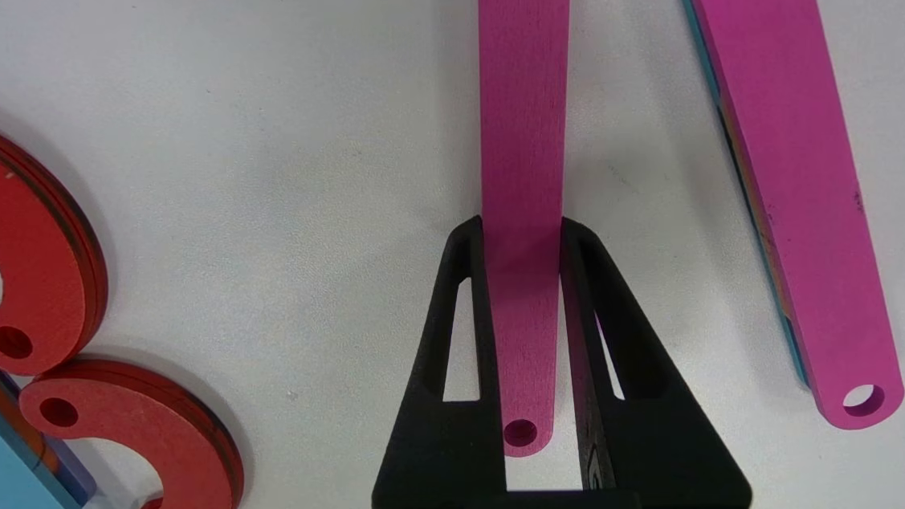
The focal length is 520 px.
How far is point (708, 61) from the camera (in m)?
0.11
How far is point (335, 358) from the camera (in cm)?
13.9
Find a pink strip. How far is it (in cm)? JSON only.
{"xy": [524, 0], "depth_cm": 9.4}
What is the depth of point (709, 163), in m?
0.12
